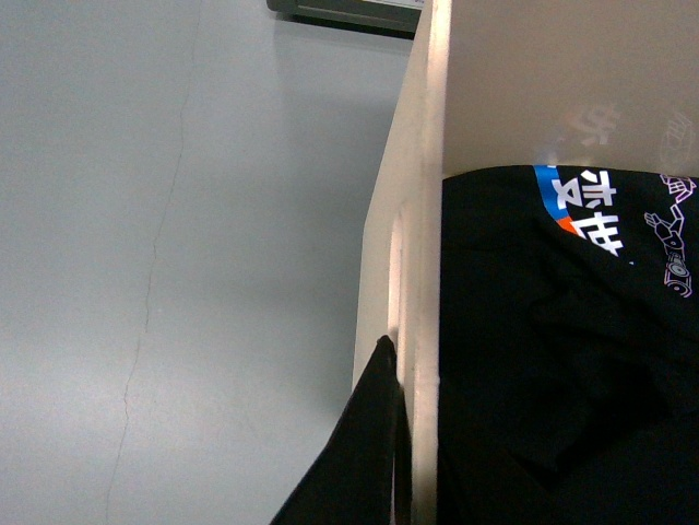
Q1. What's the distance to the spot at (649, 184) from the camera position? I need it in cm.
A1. 26.8

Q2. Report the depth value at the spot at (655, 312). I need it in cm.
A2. 24.8

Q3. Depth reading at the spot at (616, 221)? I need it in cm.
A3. 26.4

